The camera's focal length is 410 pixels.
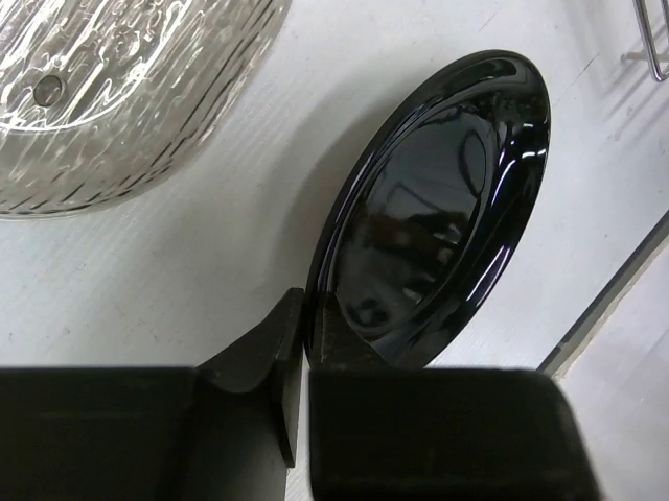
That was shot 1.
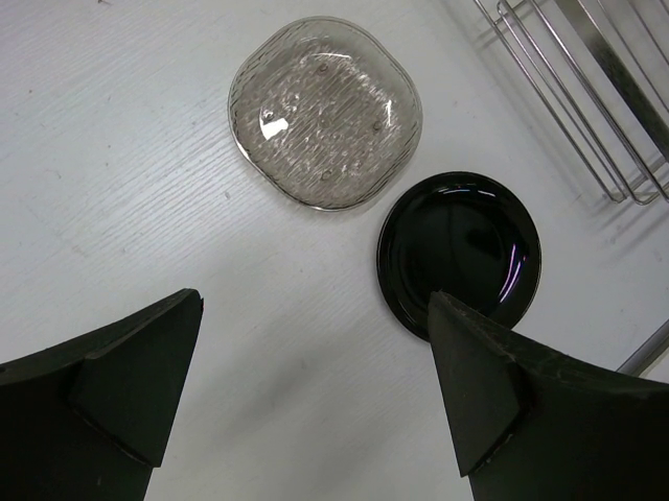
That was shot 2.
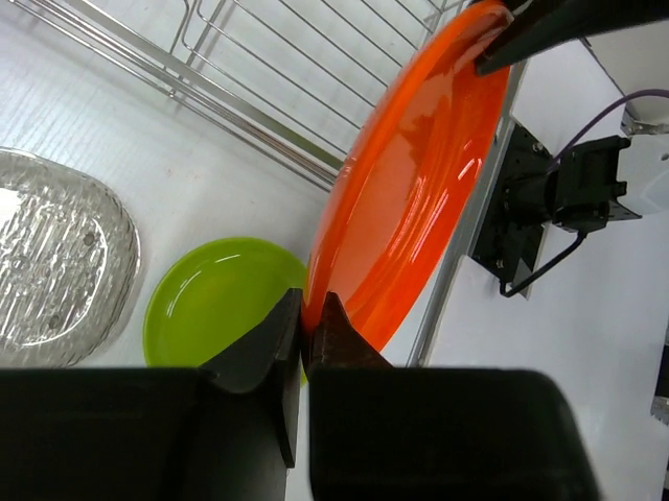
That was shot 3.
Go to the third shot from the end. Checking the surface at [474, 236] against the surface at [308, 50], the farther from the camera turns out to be the surface at [474, 236].
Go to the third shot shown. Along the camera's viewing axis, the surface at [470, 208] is 492 mm out.
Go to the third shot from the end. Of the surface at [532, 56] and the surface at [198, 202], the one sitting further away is the surface at [532, 56].
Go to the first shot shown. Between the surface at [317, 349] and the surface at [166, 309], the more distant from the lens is the surface at [166, 309].
